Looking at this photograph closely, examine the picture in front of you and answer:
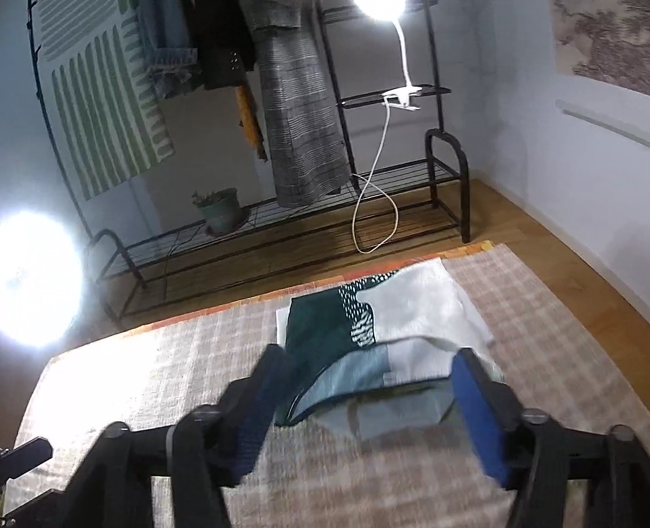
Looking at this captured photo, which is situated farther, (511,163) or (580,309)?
(511,163)

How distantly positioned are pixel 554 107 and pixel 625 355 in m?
0.81

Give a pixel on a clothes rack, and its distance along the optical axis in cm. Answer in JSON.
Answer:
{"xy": [267, 225], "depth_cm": 109.9}

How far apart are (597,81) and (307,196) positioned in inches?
35.22

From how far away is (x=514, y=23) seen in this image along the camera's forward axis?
779mm

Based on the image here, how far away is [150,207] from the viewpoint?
4.737 ft

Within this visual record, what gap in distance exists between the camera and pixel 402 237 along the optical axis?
122.0 cm

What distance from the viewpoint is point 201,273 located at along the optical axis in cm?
136.4

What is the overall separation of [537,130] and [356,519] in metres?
1.25

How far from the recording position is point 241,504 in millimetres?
292

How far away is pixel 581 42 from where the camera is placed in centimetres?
52.6

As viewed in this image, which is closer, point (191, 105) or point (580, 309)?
point (580, 309)

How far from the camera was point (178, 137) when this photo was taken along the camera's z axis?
50.59 inches

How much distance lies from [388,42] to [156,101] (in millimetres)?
939

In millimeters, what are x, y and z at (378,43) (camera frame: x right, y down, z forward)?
(195, -926, 1128)

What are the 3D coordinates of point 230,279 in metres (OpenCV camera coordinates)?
(-0.381, 0.061, 1.267)

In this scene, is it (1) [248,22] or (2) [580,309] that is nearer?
(1) [248,22]

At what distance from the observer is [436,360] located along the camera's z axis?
1.144 ft
